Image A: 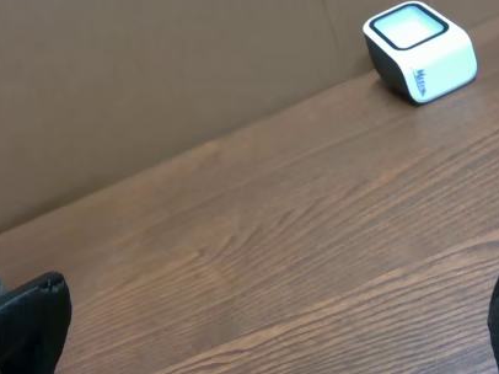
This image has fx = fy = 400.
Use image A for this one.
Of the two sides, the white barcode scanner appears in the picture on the right.
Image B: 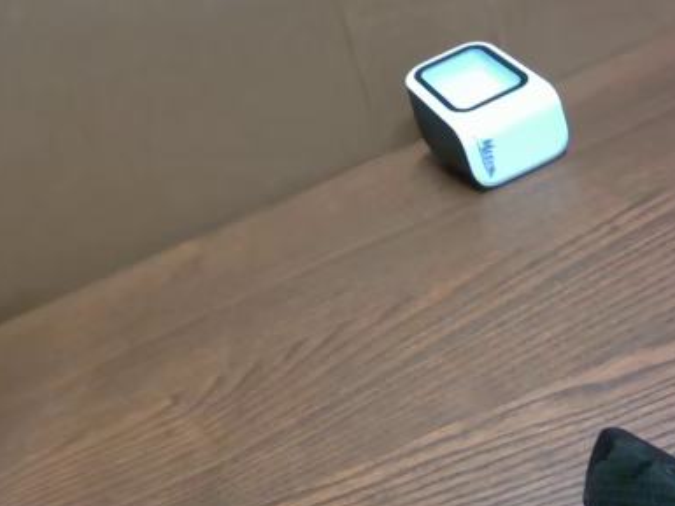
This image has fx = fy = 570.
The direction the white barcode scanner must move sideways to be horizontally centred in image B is left.
